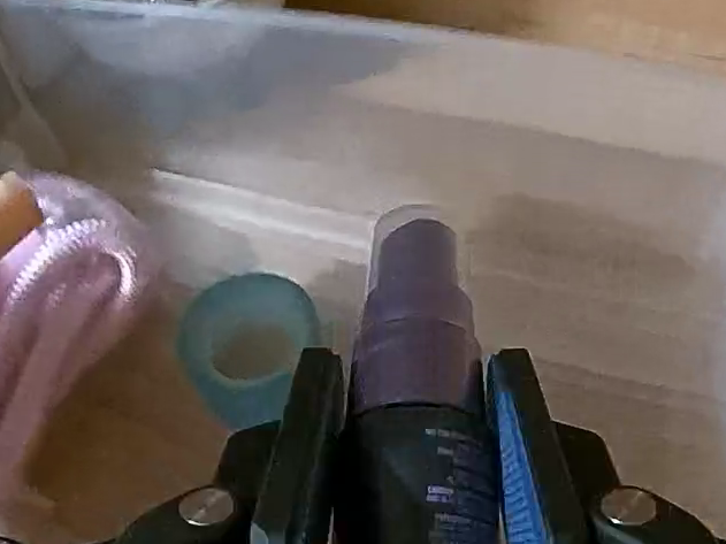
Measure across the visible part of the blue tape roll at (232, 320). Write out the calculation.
Real span ~ 4.0 cm
Edge pixels: (208, 406), (281, 277)
Span in pixels = sqrt((281 - 208)**2 + (406 - 277)**2) = 148 px
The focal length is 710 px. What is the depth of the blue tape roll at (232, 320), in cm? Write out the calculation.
Distance = focal length * real span / span in pixels = 710 * 4.0 / 148 = 19.2 cm
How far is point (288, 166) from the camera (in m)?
0.223
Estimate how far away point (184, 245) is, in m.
0.227
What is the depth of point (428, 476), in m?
0.095
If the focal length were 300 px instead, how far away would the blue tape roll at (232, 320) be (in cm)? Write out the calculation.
Distance = focal length * real span / span in pixels = 300 * 4.0 / 148 = 8.1 cm
